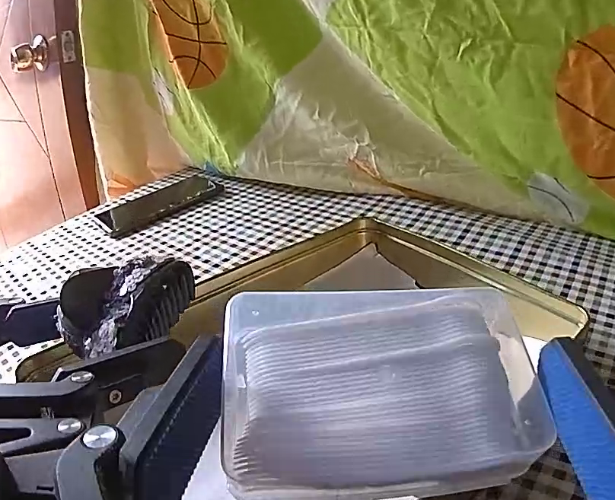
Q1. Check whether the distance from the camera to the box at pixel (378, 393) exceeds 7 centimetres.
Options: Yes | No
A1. Yes

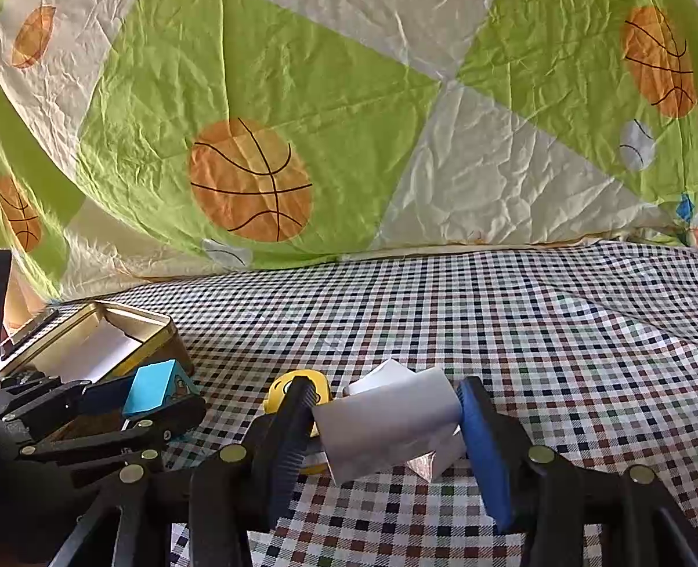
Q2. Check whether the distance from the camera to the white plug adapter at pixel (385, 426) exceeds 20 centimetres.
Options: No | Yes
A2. No

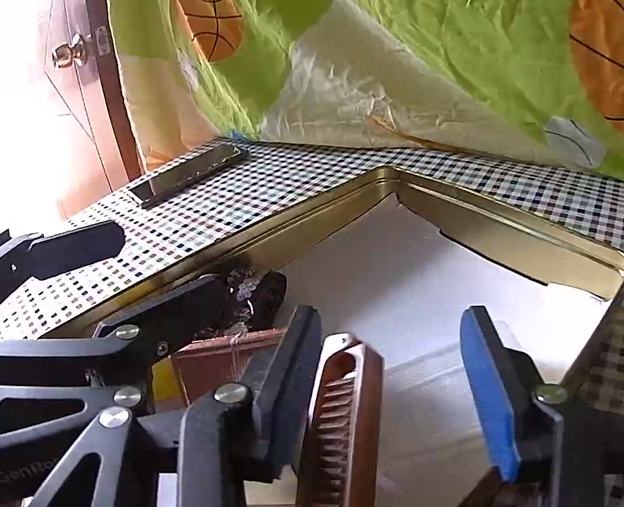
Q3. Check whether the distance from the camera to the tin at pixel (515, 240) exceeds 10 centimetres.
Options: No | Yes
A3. Yes

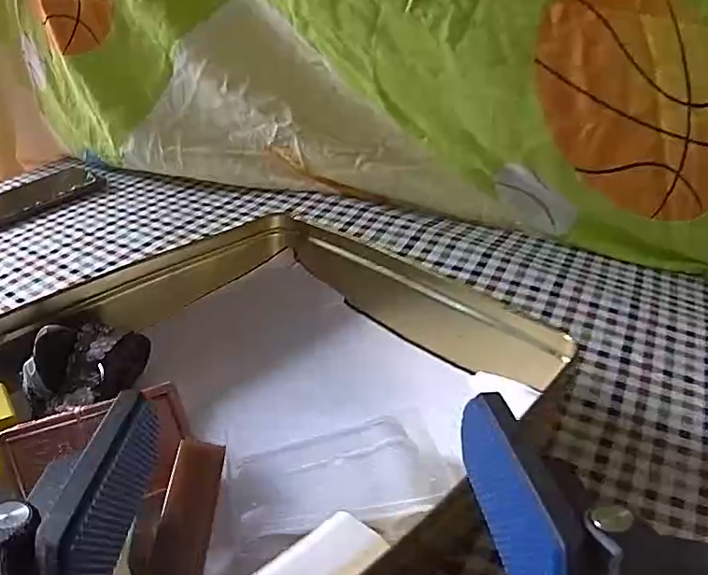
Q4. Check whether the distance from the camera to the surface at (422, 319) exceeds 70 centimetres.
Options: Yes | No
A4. No

